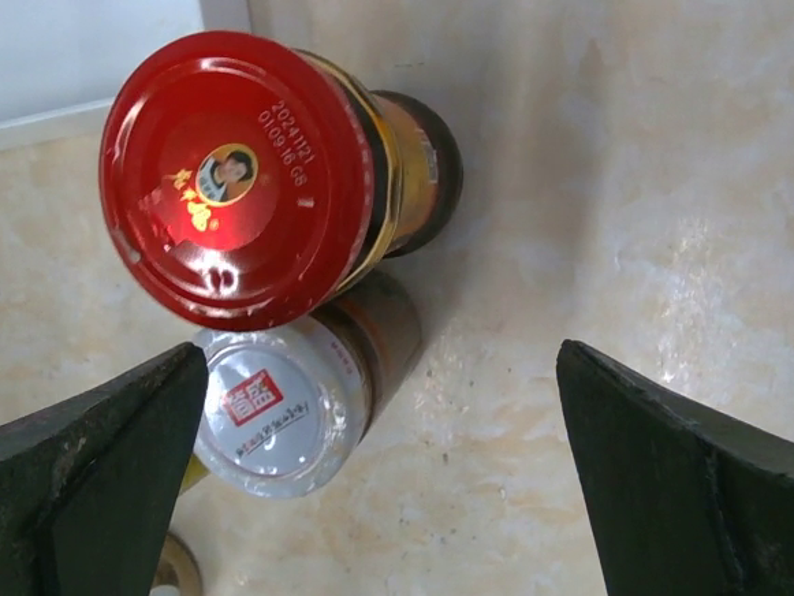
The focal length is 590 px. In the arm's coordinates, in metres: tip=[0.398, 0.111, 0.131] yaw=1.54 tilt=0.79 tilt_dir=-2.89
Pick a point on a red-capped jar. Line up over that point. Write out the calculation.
Red-capped jar: pixel (282, 172)
Where the gripper would land: (457, 290)
Error right in the picture ≈ -0.013 m
Error up in the picture ≈ 0.044 m
Picture right, in the arm's axes = (cos(yaw), sin(yaw)) = (cos(1.54), sin(1.54)) = (0.031, 1.000)
Picture up, in the arm's axes = (-sin(yaw), cos(yaw)) = (-1.000, 0.031)
Move = error right * picture right + error up * picture up = -0.013 * (0.031, 1.000) + 0.044 * (-1.000, 0.031) = (-0.044, -0.012) m
New position = tip + move = (0.398, 0.111) + (-0.044, -0.012) = (0.354, 0.099) m
Length of the move = sqrt((-0.044)^2 + (-0.012)^2) = 0.046 m
Lined up already (within 0.02 m)? 0.046 >= 0.02, so no
